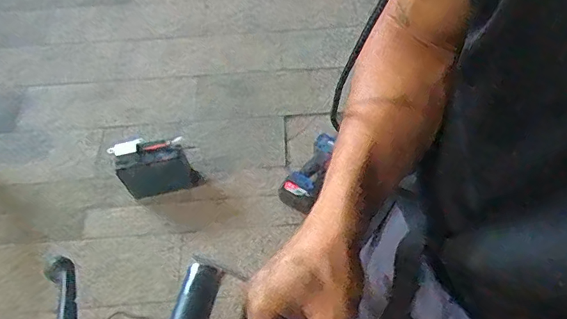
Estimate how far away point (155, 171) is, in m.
1.283
